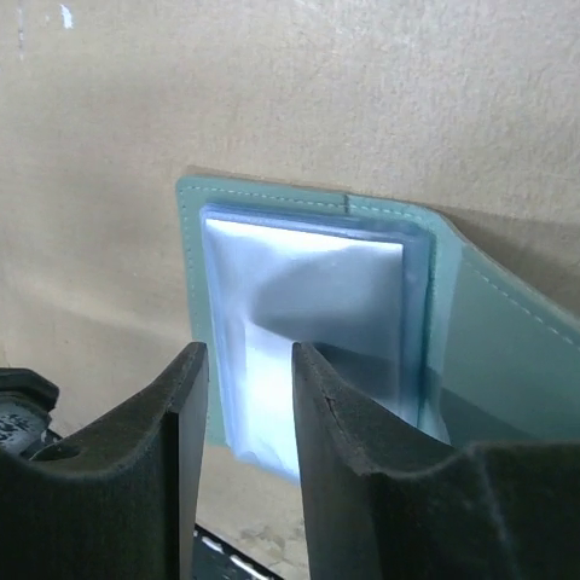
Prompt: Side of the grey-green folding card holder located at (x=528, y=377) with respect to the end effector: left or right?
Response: Right, as far as I can tell.

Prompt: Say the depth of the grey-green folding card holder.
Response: About 124 millimetres from the camera.

